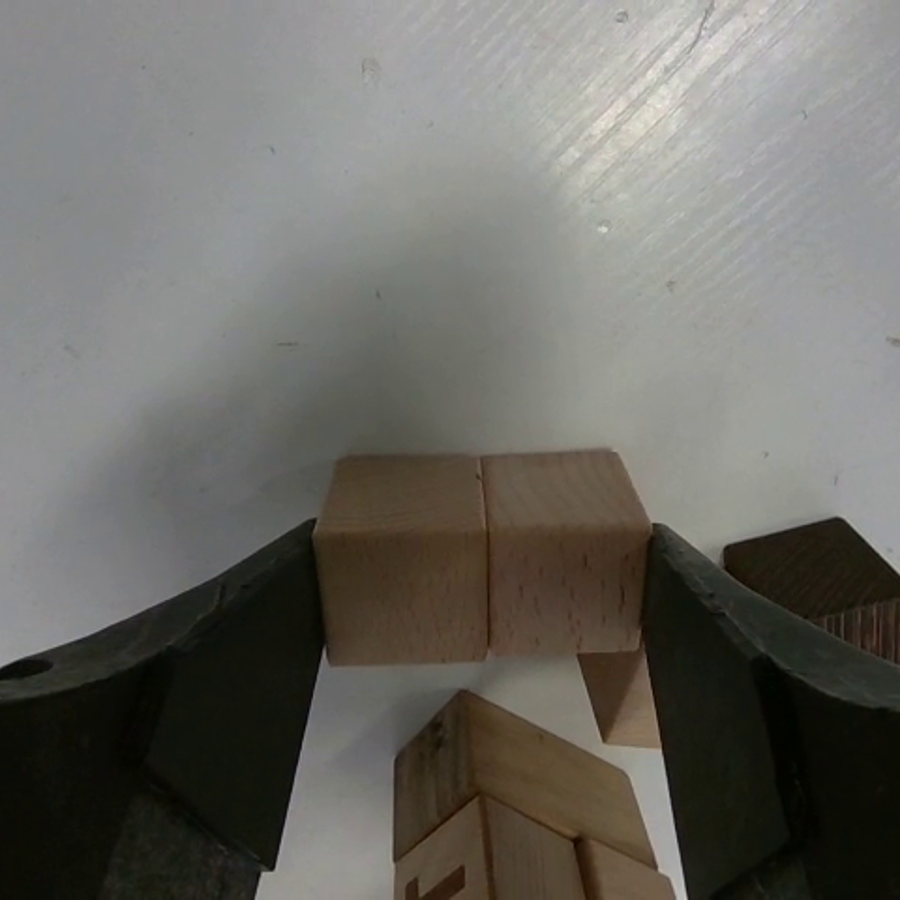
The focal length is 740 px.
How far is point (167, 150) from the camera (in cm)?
12.3
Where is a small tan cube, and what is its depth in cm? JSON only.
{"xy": [569, 525], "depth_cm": 13.2}
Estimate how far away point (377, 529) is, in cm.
12.9
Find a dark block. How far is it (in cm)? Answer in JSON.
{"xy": [820, 570], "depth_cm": 16.1}
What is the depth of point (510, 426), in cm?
15.4
